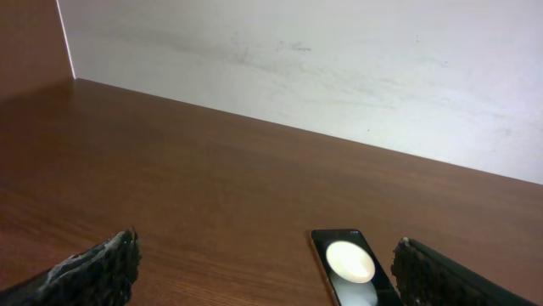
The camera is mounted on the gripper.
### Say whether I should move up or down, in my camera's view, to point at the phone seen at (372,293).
down

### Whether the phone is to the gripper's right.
yes

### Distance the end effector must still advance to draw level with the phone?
12.3 cm

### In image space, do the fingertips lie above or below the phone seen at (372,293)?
above

